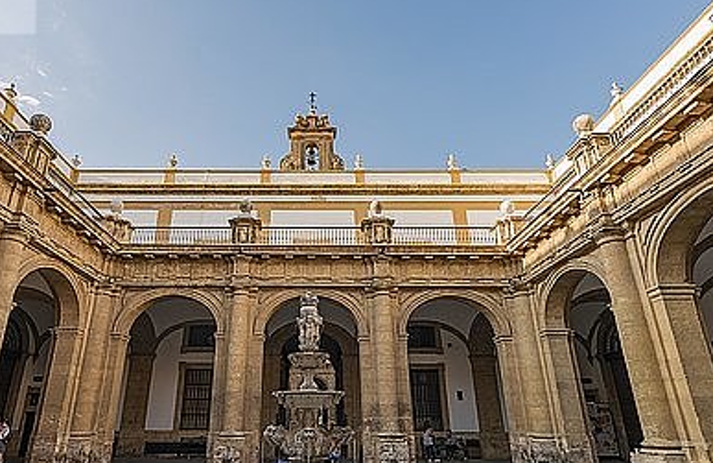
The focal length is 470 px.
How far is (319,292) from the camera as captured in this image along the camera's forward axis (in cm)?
1571

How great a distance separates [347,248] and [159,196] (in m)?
10.4

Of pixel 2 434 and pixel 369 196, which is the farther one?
pixel 369 196

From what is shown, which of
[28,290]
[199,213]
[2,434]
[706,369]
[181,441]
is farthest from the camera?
[199,213]

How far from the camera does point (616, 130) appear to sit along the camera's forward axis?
11673 millimetres

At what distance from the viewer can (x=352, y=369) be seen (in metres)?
18.6

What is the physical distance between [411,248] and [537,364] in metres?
5.28

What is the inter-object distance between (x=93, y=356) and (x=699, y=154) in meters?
15.7

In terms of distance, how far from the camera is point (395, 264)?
16.2 meters

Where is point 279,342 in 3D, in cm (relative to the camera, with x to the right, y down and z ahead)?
(-325, 458, 1883)

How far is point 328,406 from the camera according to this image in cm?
740

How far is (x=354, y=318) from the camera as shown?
15619 mm

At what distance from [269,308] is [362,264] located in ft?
11.4

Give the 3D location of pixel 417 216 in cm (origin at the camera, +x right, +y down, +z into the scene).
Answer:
(262, -60, 2166)

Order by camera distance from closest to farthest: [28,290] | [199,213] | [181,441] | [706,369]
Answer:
[706,369], [28,290], [181,441], [199,213]

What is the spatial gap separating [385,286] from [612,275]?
22.1 ft

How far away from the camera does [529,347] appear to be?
1522 centimetres

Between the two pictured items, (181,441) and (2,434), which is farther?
(181,441)

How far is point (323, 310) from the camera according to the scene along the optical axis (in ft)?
60.0

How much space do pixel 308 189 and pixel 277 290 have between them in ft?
24.2

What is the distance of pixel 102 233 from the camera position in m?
13.9

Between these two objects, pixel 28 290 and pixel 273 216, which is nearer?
pixel 28 290

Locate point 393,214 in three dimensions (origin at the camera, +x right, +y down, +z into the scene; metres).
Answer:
(1.55, -0.69, 21.65)
